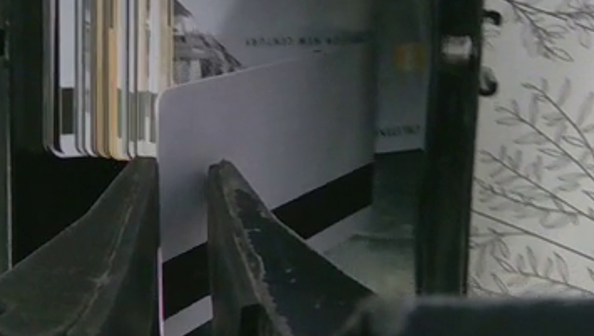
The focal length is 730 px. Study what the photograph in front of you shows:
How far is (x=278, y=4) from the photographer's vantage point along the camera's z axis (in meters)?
0.186

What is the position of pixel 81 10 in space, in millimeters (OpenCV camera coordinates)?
(-56, -41, 179)

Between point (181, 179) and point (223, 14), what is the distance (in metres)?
0.053

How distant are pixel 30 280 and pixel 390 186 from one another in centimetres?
16.2

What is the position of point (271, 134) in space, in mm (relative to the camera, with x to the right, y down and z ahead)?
(-7, -8, 174)

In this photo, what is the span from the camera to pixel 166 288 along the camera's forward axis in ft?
0.470

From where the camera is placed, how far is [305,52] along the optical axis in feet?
0.638

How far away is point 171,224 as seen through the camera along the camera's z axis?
0.141m

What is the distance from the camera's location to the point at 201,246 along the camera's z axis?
0.501 ft

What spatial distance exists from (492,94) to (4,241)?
0.485 feet

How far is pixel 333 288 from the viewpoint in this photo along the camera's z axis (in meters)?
0.085

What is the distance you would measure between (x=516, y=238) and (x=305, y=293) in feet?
0.549

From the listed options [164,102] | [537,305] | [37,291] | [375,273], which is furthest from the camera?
[375,273]

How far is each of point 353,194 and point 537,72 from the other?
0.065 metres

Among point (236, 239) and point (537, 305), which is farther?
point (236, 239)

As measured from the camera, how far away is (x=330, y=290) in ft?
0.274

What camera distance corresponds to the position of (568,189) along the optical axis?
23.0cm

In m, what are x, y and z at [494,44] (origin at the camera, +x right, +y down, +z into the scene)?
(0.058, -0.038, 0.225)

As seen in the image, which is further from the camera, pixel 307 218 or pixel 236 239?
pixel 307 218

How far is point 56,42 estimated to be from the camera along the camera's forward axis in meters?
0.181

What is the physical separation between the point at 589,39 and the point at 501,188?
51 mm

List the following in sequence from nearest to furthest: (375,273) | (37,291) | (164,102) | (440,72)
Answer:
(37,291), (164,102), (440,72), (375,273)
